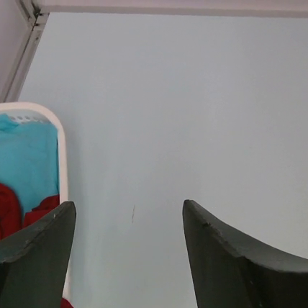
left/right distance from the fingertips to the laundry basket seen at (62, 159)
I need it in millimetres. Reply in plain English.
Laterally, the laundry basket seen at (62, 159) lies away from the gripper tips by 85 millimeters left.
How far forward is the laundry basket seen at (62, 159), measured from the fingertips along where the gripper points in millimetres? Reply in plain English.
Moving straight along its axis, the tool tip reaches the level of the laundry basket seen at (62, 159) after 153 millimeters.
